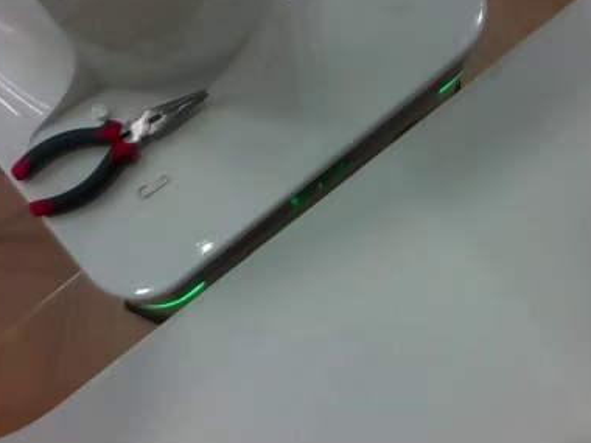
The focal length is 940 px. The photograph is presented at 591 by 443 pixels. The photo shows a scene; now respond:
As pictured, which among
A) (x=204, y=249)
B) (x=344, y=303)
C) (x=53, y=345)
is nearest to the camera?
(x=344, y=303)

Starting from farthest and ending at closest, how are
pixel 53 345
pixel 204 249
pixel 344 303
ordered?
pixel 53 345 → pixel 204 249 → pixel 344 303

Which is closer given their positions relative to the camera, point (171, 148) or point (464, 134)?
point (464, 134)

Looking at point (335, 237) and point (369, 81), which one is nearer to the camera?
point (335, 237)

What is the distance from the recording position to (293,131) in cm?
73.0

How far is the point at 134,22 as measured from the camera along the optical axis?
64.6cm

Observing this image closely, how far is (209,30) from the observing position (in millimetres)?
696

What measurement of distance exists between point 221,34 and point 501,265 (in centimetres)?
50.7

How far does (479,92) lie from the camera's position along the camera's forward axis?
0.826 feet

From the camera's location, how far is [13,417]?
996 millimetres

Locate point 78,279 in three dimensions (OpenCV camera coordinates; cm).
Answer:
(-23.0, 6.2, 101.5)

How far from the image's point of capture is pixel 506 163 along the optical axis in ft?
0.80

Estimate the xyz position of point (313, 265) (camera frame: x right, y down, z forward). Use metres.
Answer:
(0.005, 0.011, 0.246)

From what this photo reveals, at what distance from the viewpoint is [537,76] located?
250 millimetres

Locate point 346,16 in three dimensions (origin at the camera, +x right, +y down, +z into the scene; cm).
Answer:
(4.0, -16.2, 74.6)

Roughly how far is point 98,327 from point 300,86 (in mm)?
410

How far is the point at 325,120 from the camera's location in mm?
731

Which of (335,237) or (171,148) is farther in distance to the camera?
(171,148)

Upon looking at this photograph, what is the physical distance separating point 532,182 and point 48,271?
842mm

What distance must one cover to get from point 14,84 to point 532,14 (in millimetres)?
582

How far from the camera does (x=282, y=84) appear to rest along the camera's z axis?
0.74 meters

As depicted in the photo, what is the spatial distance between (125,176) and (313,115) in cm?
15.2
